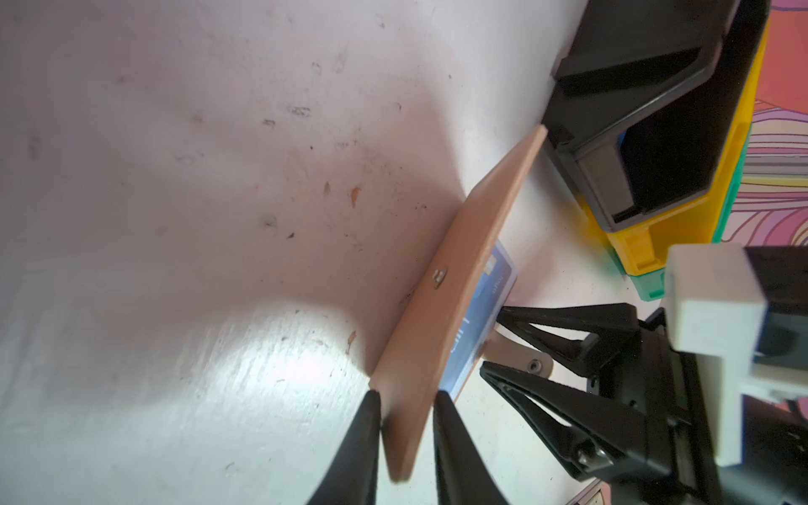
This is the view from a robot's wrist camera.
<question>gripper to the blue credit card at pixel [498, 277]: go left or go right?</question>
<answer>right</answer>
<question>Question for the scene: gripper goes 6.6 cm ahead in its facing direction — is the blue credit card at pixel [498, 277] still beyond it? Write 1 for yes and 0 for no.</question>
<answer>1</answer>
